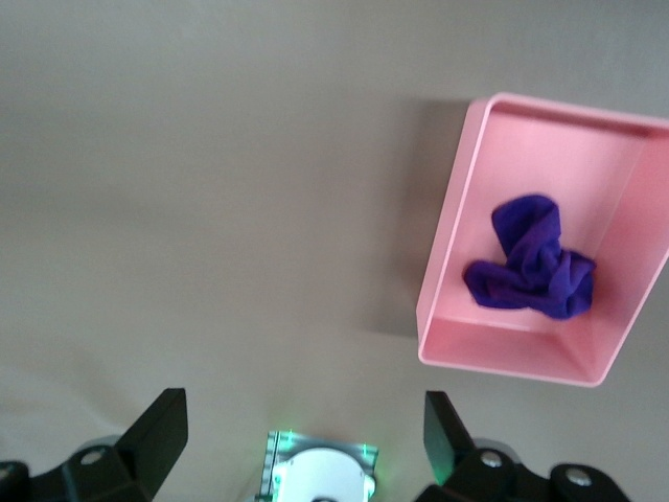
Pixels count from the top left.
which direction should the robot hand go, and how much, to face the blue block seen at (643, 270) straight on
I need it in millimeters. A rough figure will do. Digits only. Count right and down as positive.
not in frame
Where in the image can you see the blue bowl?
not in the image
Point to a purple cloth.
(533, 261)
